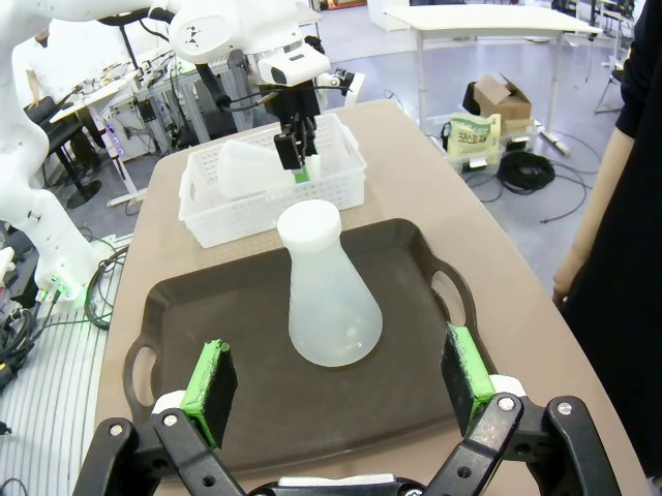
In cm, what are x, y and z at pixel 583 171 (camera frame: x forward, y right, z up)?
(191.4, 155.3, 54.1)

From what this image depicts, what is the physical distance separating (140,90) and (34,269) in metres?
1.704

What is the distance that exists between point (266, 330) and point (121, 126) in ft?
10.153

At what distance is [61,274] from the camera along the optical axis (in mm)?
699

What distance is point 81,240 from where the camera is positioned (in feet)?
2.453

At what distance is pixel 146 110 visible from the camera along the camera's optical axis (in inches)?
81.61

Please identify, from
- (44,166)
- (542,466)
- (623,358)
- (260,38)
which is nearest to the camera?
(542,466)

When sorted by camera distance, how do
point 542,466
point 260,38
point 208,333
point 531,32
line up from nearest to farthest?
point 542,466
point 260,38
point 208,333
point 531,32

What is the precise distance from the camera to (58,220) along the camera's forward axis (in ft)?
2.212

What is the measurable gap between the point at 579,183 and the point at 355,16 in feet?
17.561

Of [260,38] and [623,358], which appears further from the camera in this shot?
[260,38]

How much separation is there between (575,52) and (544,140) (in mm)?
2736

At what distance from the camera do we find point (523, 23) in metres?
1.359

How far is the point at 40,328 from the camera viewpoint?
2.181ft

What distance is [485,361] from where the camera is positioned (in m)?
0.362

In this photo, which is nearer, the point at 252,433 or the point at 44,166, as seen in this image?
the point at 252,433

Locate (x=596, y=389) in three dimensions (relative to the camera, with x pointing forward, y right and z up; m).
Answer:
(0.315, 0.283, -0.140)

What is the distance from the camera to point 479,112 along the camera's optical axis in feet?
6.969

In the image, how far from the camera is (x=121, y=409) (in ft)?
1.293

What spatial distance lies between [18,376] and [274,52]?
0.864 meters

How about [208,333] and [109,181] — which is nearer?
[208,333]

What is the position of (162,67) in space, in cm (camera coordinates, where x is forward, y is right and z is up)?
(213.8, -114.5, 129.3)

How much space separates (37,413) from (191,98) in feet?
6.777
